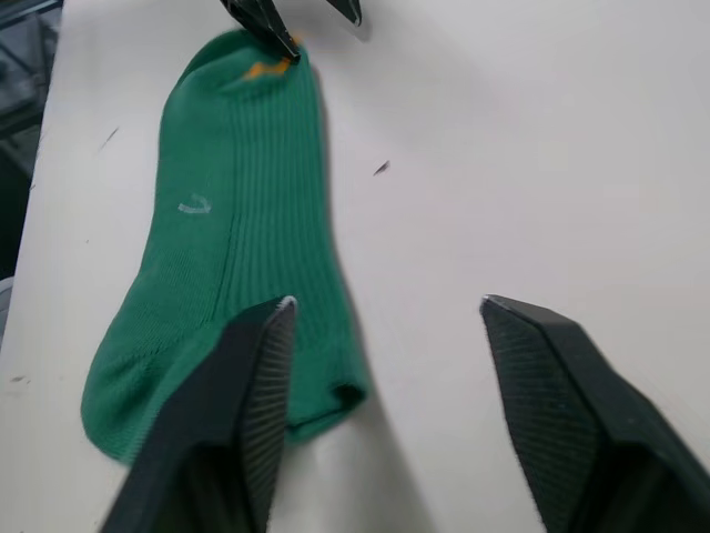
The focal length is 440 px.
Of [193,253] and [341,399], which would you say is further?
[193,253]

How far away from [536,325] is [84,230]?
0.201 metres

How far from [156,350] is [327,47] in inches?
7.23

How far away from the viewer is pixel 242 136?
7.91 inches

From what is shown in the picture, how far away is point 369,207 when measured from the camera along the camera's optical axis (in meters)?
0.174

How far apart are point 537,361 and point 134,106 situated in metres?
0.255

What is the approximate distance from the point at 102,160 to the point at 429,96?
0.556 ft

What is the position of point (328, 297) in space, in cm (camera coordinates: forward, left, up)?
(14.3, 0.9, -1.1)

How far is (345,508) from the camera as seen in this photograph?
11.7 centimetres

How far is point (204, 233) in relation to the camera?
0.171 m

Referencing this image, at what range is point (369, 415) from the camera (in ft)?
0.420

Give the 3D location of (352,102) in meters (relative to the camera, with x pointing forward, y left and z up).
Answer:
(0.210, 0.002, 0.078)

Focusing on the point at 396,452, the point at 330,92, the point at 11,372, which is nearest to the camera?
the point at 396,452

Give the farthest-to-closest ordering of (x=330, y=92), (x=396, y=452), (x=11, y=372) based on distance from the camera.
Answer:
(x=330, y=92) → (x=11, y=372) → (x=396, y=452)

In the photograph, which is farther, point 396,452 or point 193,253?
point 193,253

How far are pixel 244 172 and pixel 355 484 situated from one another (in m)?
0.130

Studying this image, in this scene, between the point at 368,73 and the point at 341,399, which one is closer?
the point at 341,399

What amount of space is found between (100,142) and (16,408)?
14.2 centimetres

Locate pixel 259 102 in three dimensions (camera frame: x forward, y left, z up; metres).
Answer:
(0.211, 0.047, 0.078)

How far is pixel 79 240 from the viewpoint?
0.641ft

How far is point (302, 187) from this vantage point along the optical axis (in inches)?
6.85

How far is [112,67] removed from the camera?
27.2 centimetres

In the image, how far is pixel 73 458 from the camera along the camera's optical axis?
0.458ft
